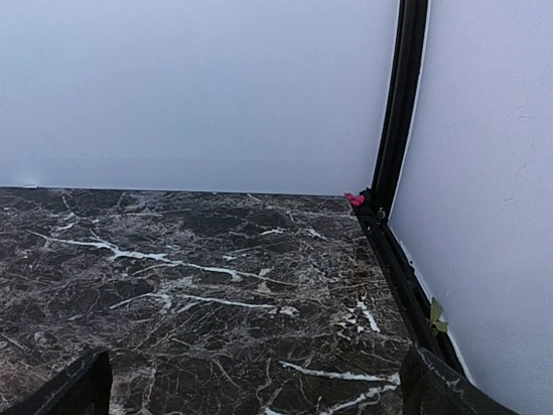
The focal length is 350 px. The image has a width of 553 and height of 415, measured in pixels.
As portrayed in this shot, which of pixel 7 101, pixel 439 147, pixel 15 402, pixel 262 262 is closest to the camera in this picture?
pixel 15 402

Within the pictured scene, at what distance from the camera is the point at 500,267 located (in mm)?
261

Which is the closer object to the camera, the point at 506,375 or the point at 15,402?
the point at 15,402

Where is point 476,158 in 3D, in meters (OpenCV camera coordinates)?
(0.201, -0.047, 0.304)

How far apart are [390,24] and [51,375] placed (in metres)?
0.539

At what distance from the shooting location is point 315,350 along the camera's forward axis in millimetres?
259

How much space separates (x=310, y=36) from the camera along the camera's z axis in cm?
41.2

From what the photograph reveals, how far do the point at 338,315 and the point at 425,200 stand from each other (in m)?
0.207

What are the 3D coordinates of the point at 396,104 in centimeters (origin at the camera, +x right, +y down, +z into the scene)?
(16.7, -14.1, 44.3)

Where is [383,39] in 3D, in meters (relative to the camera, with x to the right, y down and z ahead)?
(0.148, -0.226, 0.418)

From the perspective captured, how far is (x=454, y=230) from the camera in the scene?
342mm

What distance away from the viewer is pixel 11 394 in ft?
0.581

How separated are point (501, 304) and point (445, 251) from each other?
0.111 meters

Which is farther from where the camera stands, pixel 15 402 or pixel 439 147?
pixel 439 147

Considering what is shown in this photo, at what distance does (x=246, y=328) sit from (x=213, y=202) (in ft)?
0.702

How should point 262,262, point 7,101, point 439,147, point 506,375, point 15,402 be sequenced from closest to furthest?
1. point 15,402
2. point 506,375
3. point 262,262
4. point 439,147
5. point 7,101

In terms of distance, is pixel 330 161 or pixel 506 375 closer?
pixel 506 375

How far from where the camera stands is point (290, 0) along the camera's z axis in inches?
15.23

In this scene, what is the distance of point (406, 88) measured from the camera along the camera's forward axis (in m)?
0.430

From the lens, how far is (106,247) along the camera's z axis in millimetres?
347

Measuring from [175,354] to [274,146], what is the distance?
32.2cm

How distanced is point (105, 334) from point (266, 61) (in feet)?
1.210

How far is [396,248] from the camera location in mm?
466
